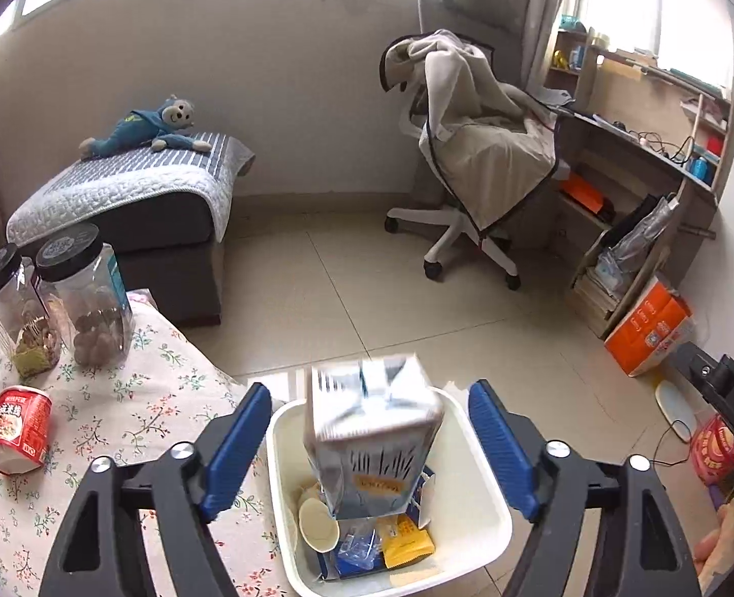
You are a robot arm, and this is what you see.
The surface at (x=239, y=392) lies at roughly 0.35 m from the camera.
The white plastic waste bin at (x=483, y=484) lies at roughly 0.28 m from the camera.
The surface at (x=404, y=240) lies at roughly 1.21 m from the camera.
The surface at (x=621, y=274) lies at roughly 0.85 m from the camera.
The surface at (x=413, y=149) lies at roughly 1.27 m from the camera.
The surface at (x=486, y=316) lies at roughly 0.93 m from the camera.
